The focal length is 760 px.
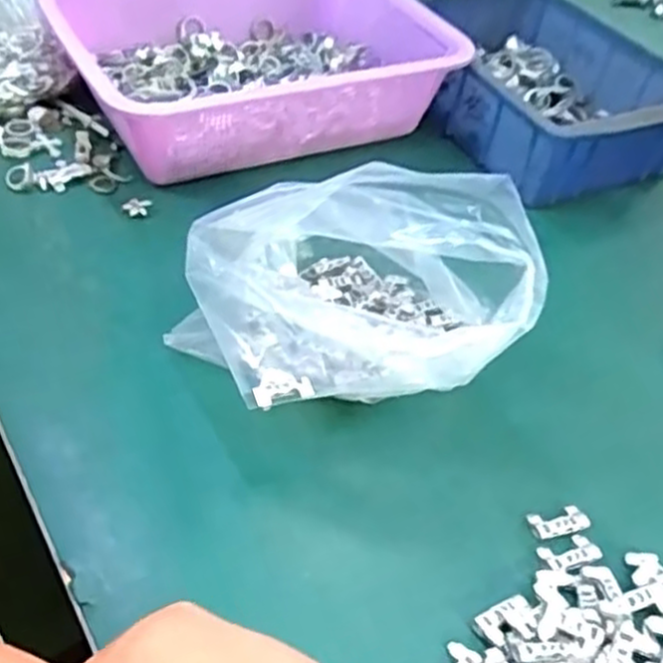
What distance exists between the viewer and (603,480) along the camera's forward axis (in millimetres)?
432

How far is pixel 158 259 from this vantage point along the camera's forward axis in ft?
1.69

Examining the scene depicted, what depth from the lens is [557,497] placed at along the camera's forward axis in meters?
0.42

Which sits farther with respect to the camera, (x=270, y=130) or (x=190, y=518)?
(x=270, y=130)

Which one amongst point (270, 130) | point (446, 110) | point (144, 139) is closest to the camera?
point (144, 139)

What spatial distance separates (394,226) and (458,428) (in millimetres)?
121

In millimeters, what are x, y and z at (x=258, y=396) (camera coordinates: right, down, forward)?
(-38, 34, 390)

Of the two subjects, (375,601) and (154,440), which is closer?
(375,601)

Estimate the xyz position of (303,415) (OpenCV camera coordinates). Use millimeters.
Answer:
(-17, 49, 432)

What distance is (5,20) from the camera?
64.7cm

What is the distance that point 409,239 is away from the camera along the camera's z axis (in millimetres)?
422

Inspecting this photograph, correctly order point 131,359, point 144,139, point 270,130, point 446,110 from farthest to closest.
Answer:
point 446,110 → point 270,130 → point 144,139 → point 131,359

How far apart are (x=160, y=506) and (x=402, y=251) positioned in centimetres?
19.0

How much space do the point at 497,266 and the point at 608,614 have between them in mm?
181

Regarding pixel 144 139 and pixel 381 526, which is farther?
pixel 144 139

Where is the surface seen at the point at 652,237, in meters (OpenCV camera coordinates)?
(0.247, -0.071, 0.623)

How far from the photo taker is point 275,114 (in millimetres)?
570

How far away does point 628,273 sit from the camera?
1.902 feet

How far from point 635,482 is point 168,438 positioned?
26.1 centimetres

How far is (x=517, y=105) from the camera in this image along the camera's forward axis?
61.3cm

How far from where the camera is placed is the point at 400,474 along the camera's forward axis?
0.42 m

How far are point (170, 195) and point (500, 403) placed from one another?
11.34 inches

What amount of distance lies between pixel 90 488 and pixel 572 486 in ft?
0.86
